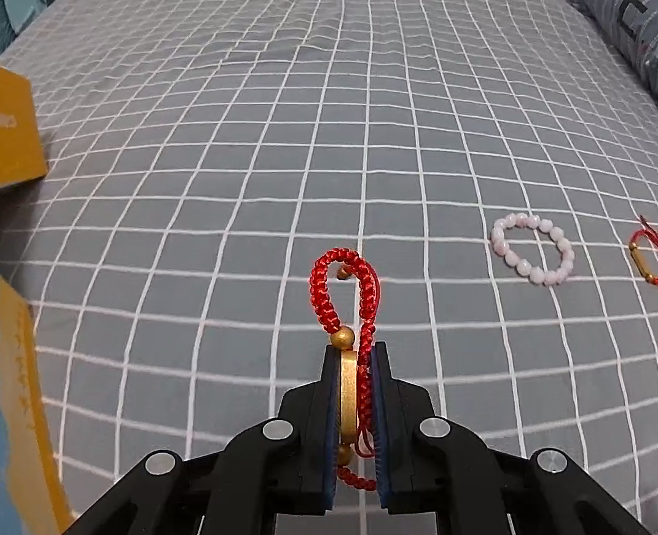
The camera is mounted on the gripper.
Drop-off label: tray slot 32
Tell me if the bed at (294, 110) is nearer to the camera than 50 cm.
yes
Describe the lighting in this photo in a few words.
Soft, even lighting
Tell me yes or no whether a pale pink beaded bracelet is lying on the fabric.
Yes, it is.
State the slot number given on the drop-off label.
The drop-off label gives slot 32.
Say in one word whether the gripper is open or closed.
Closed
